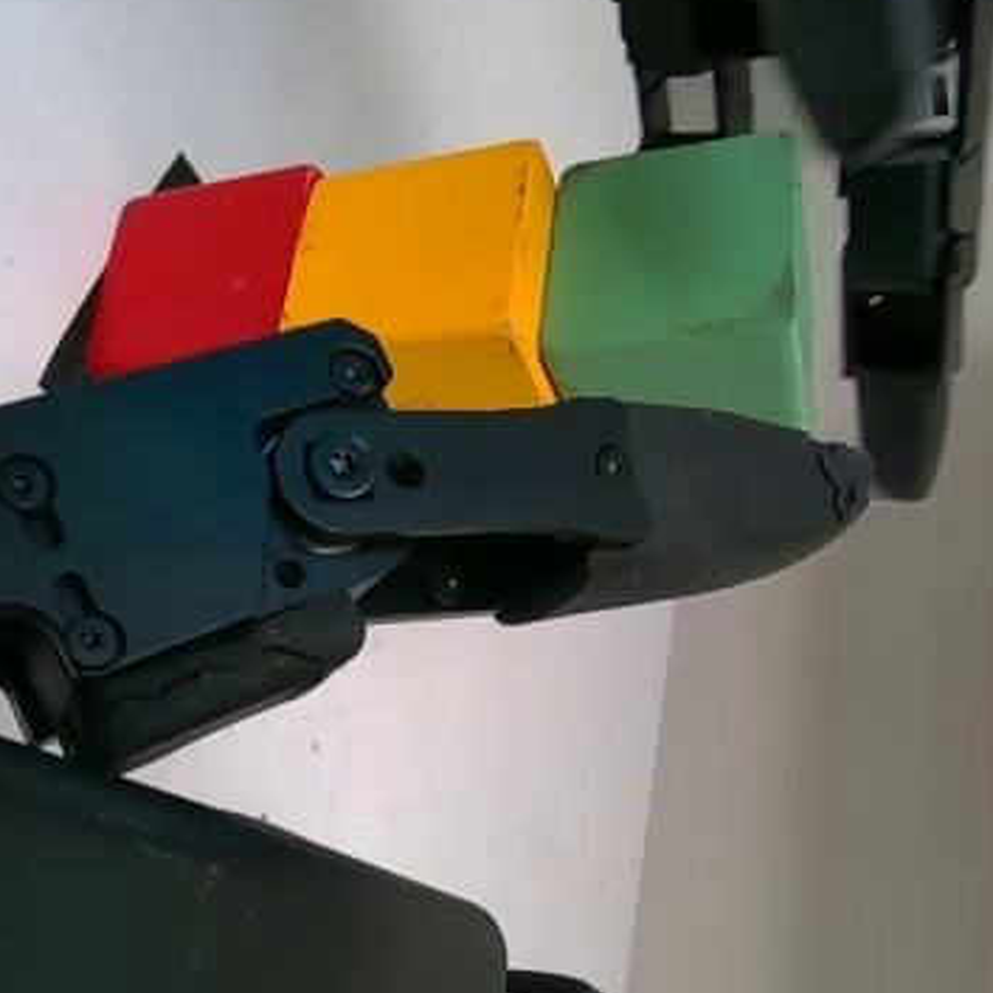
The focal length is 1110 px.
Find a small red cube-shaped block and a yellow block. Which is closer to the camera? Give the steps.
Small red cube-shaped block: at (201, 254), depth ≈ 24.0 cm
Yellow block: at (426, 251), depth ≈ 21.8 cm
Compare the depths: 21.8 < 24.0
Closer: yellow block
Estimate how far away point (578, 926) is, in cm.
61.7
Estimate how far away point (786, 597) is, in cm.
108.3
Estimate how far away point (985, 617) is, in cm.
100.4
